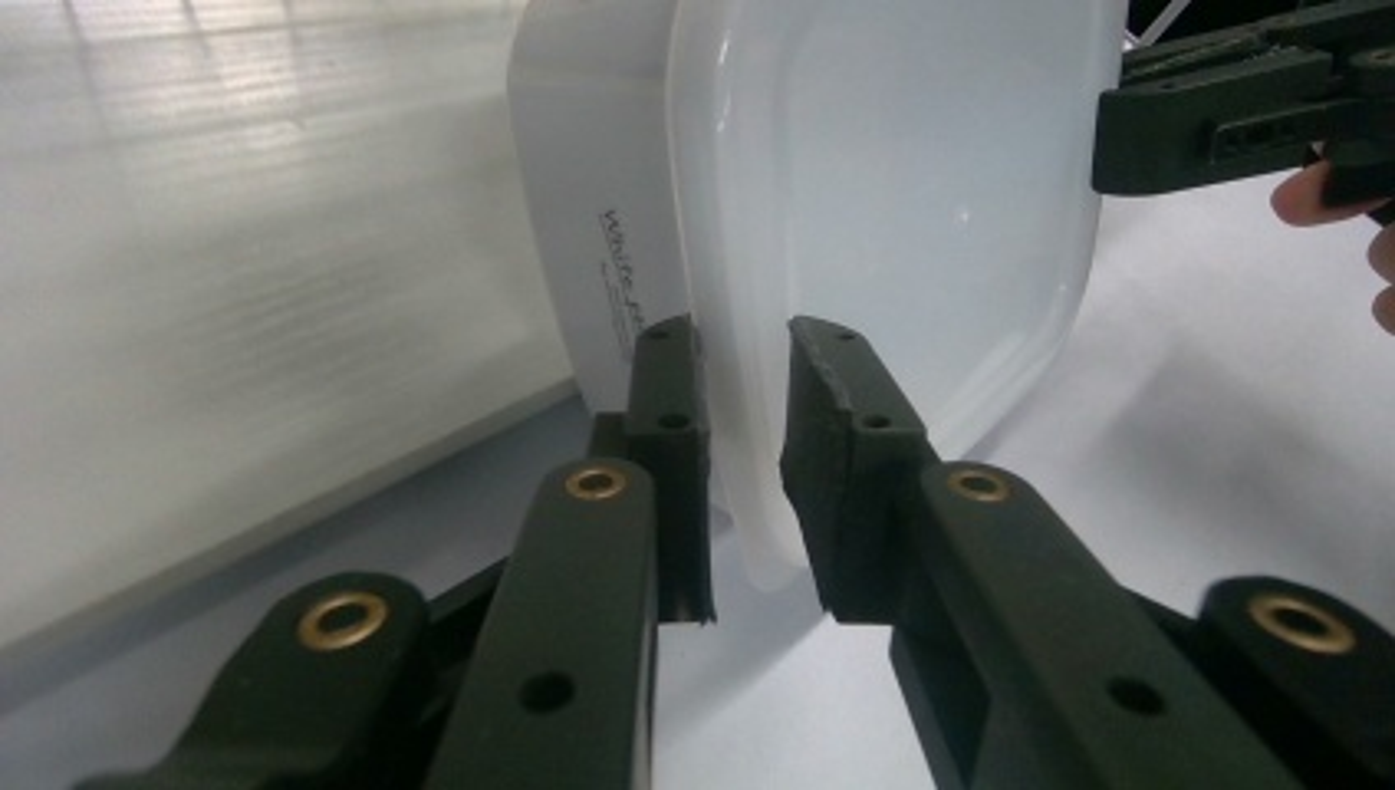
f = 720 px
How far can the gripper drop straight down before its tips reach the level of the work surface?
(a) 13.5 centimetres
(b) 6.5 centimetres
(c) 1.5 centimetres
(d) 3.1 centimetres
b
